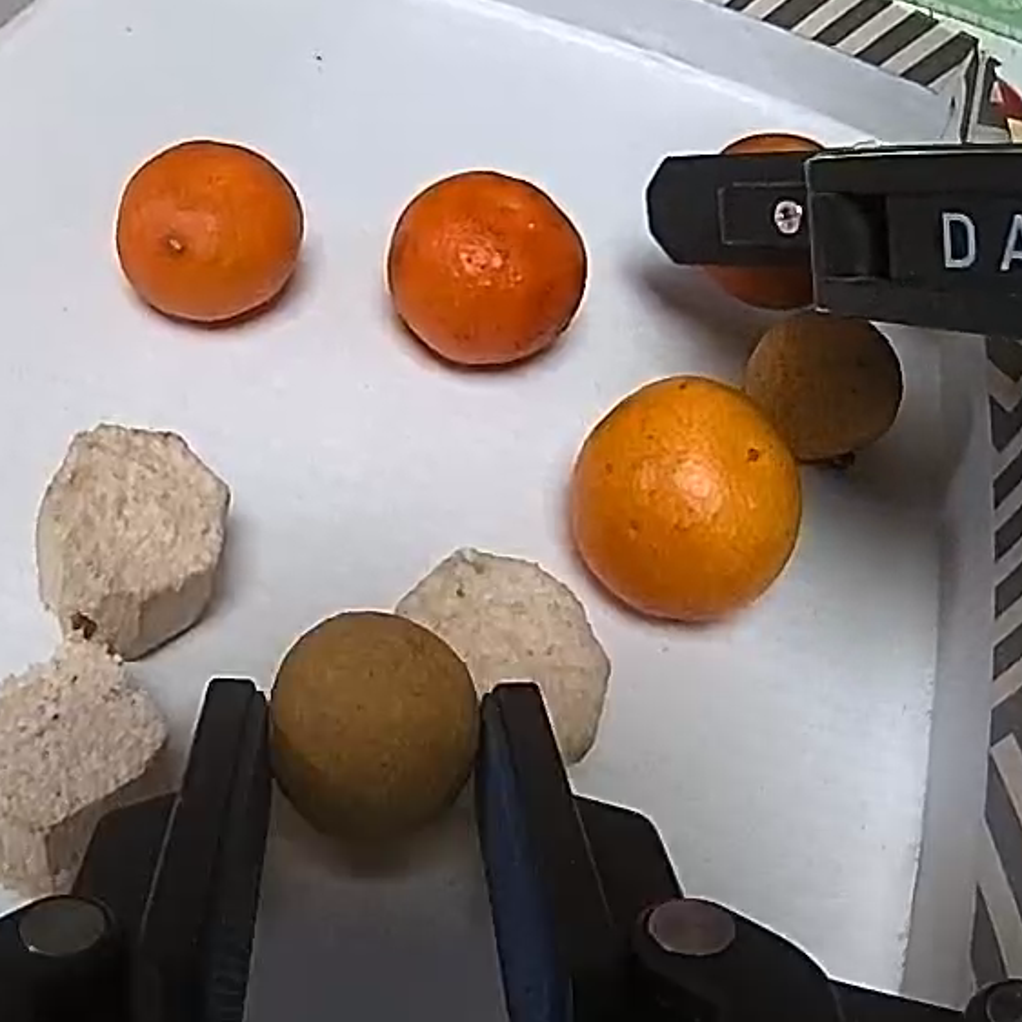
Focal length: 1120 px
When you look at this picture and think about how far things are from the camera, which would you say is nearer, the bigger orange located at (688, 491) or the small round brown fruit located at (830, 386)?

The bigger orange.

How wide must the gripper open to fit around the bigger orange located at (688, 491)? Answer in millimetres. No need to be exact. Write numbers in words.

Thirty-three millimetres.

Tell me how far it is between the small round brown fruit located at (830, 386) and the bigger orange located at (688, 491). Answer in millimetres. No need to be exact. Write numbers in words.

Forty-four millimetres.

